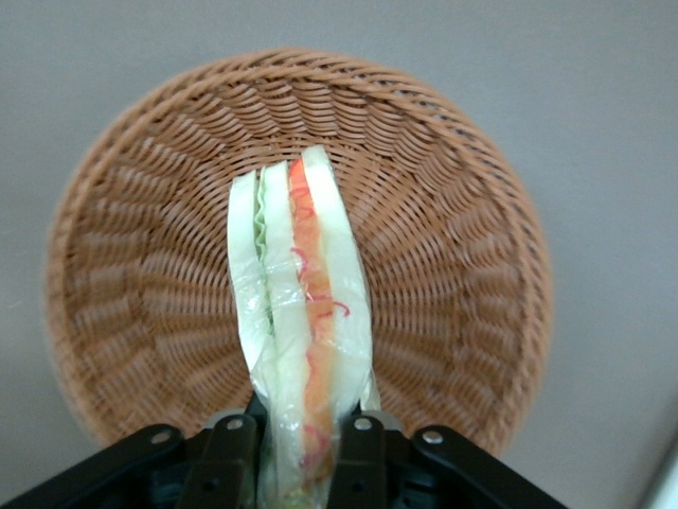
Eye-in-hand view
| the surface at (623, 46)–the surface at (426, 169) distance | 5.9 in |
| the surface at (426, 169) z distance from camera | 9.7 in |
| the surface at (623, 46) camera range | 10.1 in |
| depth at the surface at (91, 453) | 12.3 in |
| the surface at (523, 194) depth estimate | 8.5 in |
